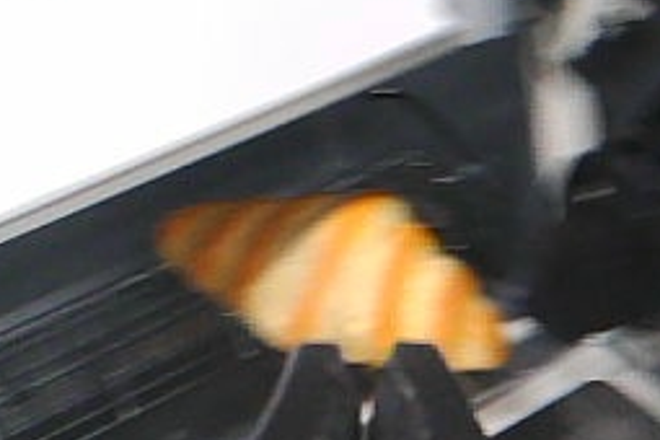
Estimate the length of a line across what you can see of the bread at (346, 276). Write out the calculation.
True size ≈ 12.7 cm
Endpoints: (175, 267), (477, 284)
Size in the image = √((477 - 175)² + (284 - 267)²) = 302 px
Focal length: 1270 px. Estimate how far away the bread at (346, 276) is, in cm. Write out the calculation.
Depth = focal length × true size / size in the image = 1270 × 12.7 / 302 = 53.4 cm
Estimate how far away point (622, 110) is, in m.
0.370
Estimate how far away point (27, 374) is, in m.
0.550
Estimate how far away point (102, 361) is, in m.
0.566
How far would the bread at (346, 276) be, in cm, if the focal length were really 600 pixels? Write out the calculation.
Depth = focal length × true size / size in the image = 600 × 12.7 / 302 = 25.2 cm
